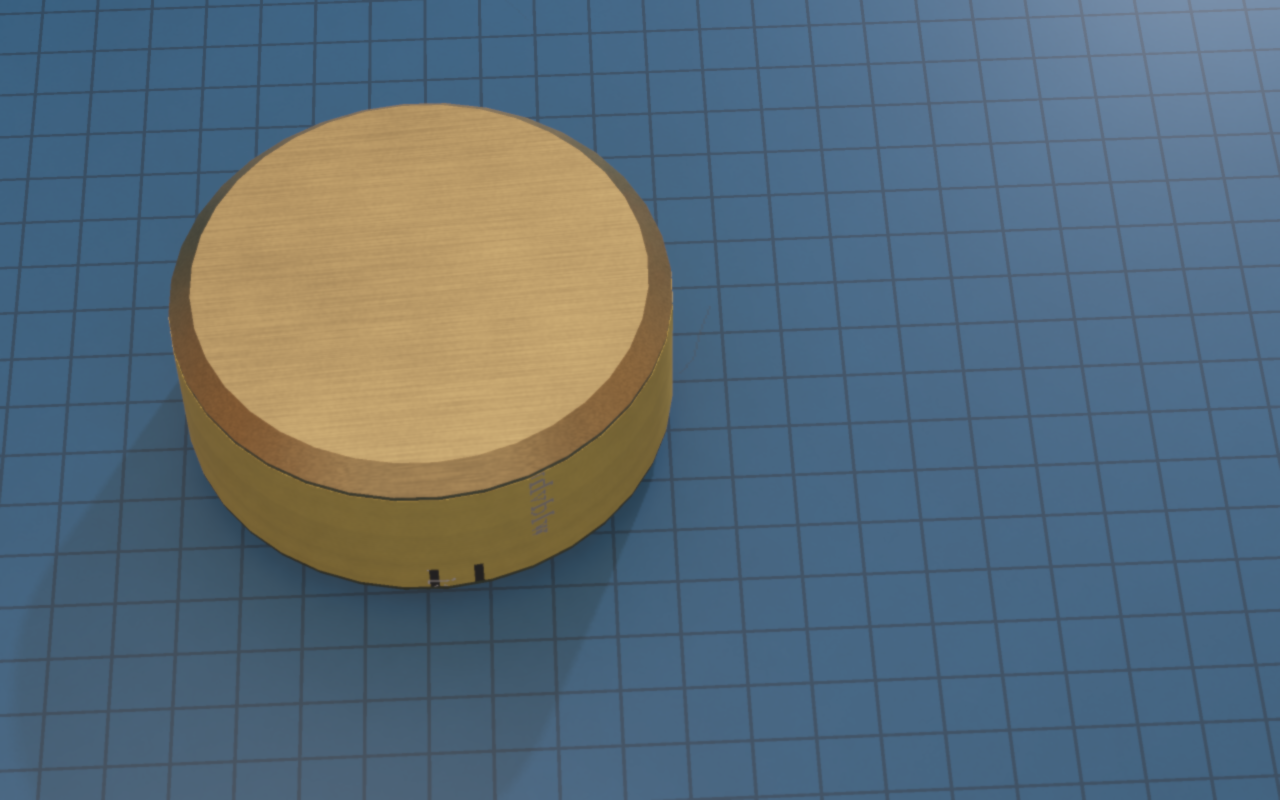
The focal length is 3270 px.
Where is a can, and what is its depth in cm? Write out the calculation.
Position in the image: (424, 344)
Endpoints: (174, 354), (672, 338)
Size in the image = √((672 − 174)² + (354 − 338)²) = 498 px
True size ≈ 8.3 cm
Distance = focal length × true size ÷ size in the image = 3270 × 8.3 ÷ 498 = 54.5 cm
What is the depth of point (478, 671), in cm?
54.3
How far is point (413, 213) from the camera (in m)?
0.557
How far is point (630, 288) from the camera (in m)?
0.547
